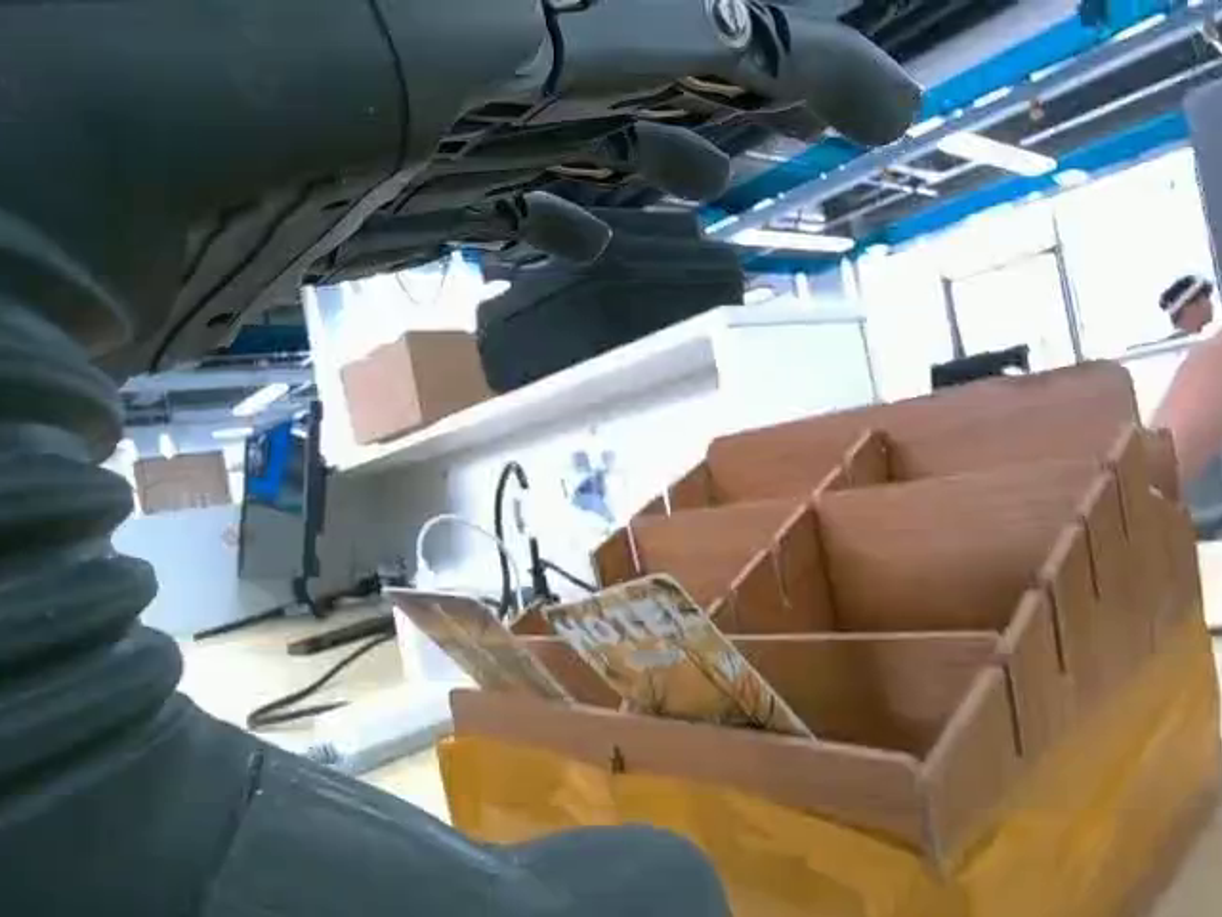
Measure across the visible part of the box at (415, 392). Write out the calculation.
Actual size ≈ 11.4 cm
Edge pixels: (398, 339), (426, 424)
Apparent size = √((426 − 398)² + (424 − 339)²) = 89 px
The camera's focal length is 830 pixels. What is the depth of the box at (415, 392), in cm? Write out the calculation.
Distance from the camera = focal length × actual size ÷ apparent size = 830 × 11.4 ÷ 89 = 106.3 cm
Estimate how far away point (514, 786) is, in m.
0.263
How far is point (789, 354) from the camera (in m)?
0.688
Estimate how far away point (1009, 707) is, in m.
0.166
